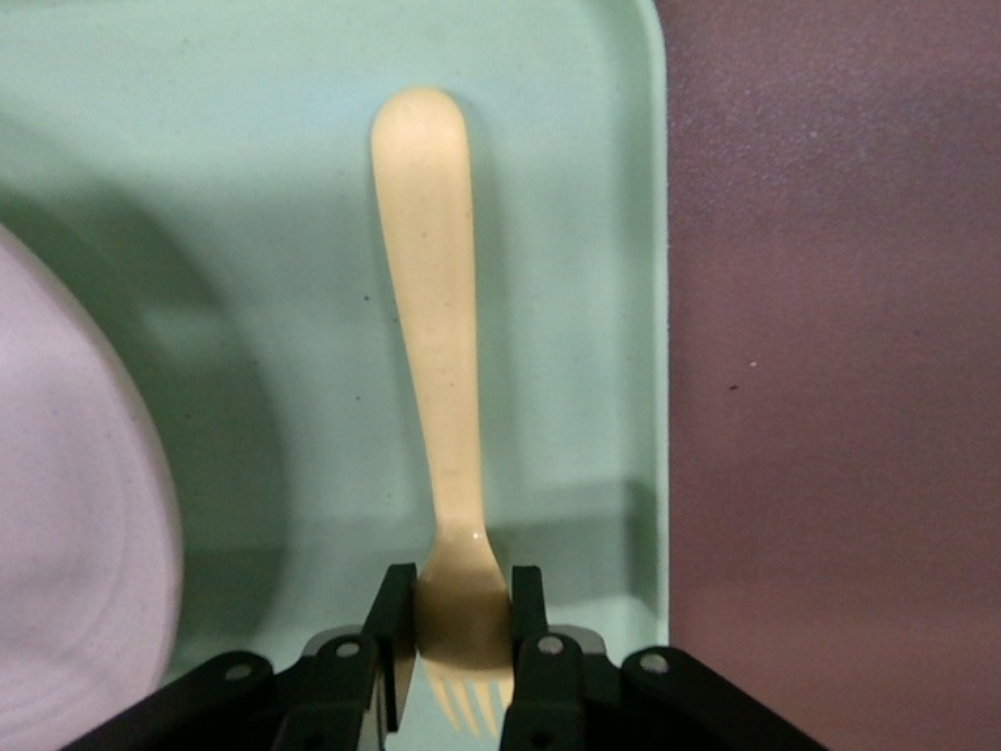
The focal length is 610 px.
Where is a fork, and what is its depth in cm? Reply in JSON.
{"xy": [430, 313], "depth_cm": 13.4}
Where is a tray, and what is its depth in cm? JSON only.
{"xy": [579, 235], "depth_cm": 14.1}
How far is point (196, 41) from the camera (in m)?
0.129
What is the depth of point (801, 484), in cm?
16.6
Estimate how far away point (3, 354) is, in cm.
14.7
